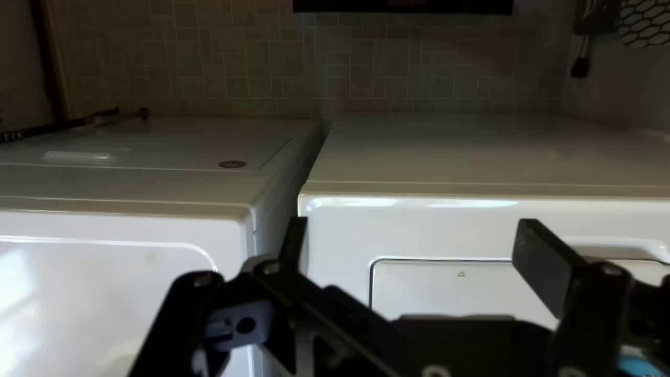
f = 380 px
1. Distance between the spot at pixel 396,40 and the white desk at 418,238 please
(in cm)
around 62.9 centimetres
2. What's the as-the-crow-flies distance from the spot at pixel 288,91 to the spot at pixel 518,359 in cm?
around 90.9 centimetres
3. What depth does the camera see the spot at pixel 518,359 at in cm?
around 8.3 centimetres
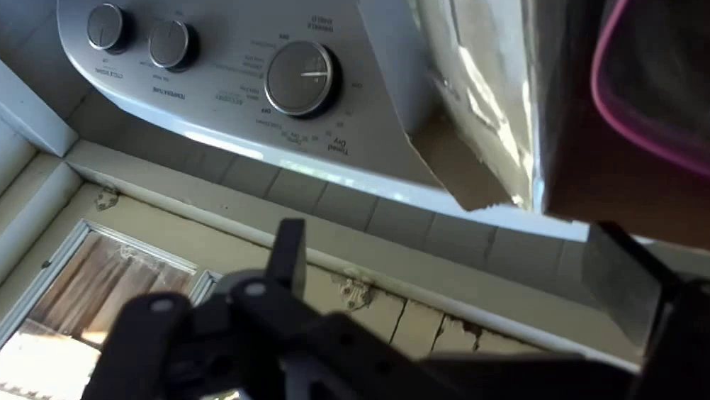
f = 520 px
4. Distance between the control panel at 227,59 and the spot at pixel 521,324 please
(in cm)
around 42.4 centimetres
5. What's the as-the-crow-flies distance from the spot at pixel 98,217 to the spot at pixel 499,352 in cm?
around 63.7 centimetres
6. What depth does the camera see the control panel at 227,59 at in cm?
around 50.1 centimetres
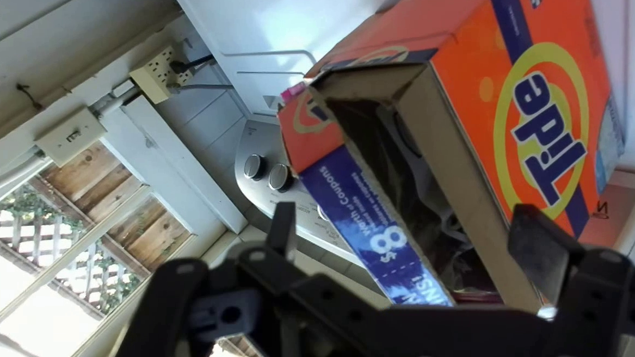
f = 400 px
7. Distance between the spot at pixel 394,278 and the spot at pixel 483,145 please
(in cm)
around 9.9 centimetres
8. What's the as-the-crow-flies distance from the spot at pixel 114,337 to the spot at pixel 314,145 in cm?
around 102.8 centimetres
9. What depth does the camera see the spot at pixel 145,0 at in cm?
around 88.9 centimetres
